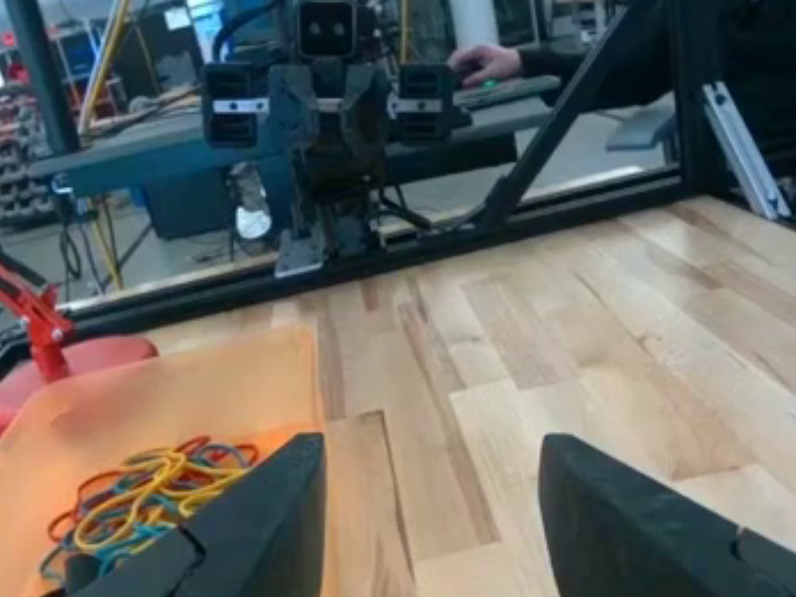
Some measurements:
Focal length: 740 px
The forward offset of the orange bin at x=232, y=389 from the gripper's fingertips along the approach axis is 11.4 in.
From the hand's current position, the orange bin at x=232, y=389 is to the left.
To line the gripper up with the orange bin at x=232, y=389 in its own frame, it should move 3.5 in to the left and 4.6 in down.
